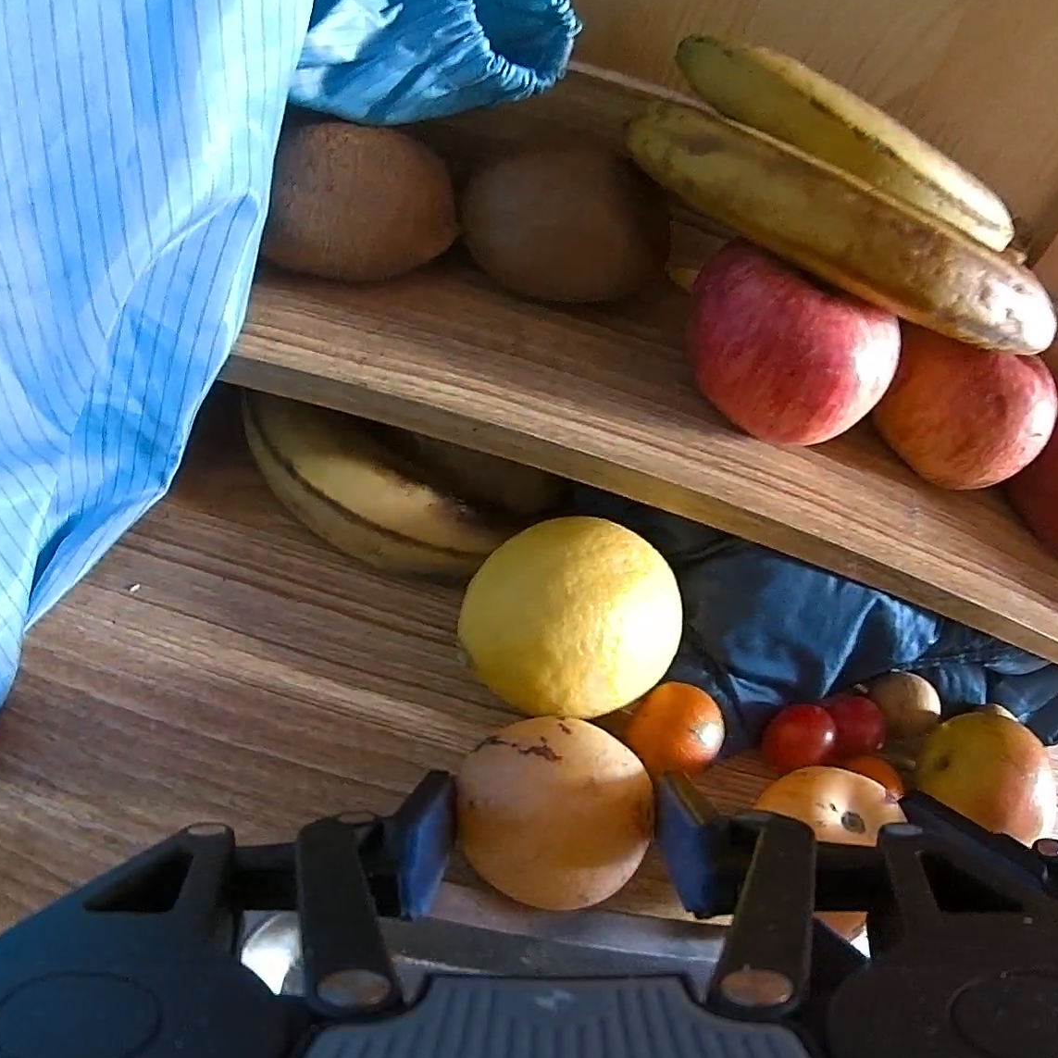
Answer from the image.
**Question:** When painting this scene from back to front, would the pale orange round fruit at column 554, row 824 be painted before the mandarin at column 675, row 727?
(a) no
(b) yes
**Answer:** a

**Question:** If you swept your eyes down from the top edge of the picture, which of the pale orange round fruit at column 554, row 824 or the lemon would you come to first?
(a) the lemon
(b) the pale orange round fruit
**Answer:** a

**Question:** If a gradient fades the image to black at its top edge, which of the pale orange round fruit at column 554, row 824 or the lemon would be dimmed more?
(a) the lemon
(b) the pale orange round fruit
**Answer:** a

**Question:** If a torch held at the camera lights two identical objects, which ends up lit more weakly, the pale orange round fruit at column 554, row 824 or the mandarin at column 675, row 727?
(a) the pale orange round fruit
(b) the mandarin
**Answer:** b

